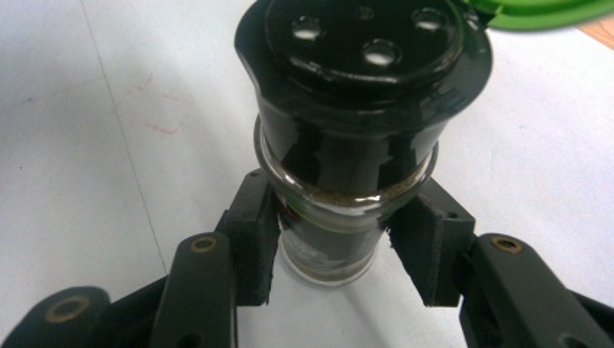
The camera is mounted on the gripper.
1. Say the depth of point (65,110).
The range from the camera to point (65,110) is 17.8 centimetres.
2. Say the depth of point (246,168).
The range from the camera to point (246,168) is 15.9 centimetres.
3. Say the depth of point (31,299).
The range from the camera to point (31,299) is 12.6 centimetres.
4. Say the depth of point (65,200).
The range from the camera to point (65,200) is 14.9 centimetres.
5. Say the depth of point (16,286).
The range from the camera to point (16,286) is 12.9 centimetres.
